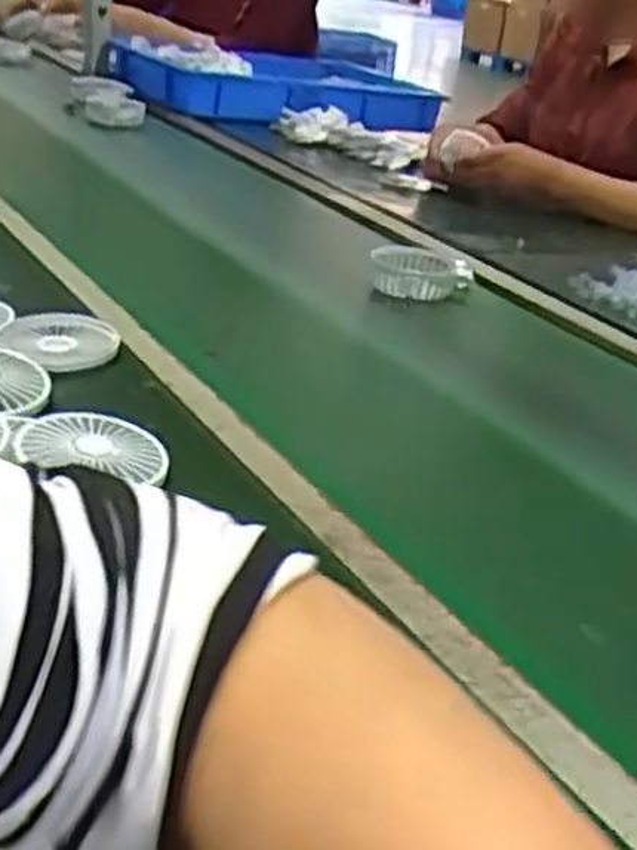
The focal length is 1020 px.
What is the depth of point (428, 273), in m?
1.100
